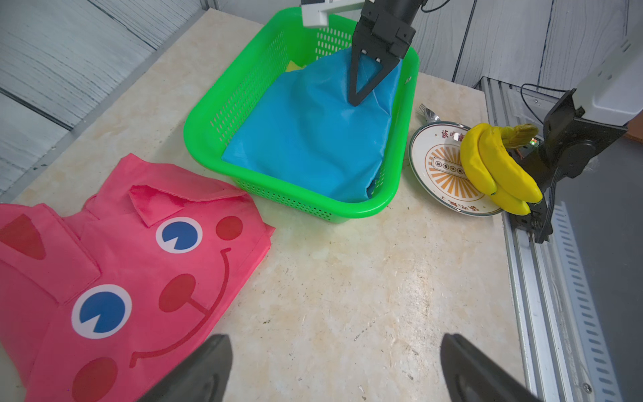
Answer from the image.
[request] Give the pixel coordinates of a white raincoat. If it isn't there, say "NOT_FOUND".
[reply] NOT_FOUND
[request] Am I right that pixel (459, 302) is closer to the camera than the pink raincoat near (121, 271), or not? If it isn't there, say "NOT_FOUND".
[reply] nope
[request] depth of pixel (315, 134)
Use inches. Tell me briefly.
[reply] Close to 12.6 in.
[request] The blue raincoat — depth (inches)? Tell me briefly. If it isn't there, say "NOT_FOUND".
[reply] Around 12.6 in.
[request] How far back from the lens is pixel (406, 126) (inches)? Tell me briefly.
[reply] Depth: 12.2 in.
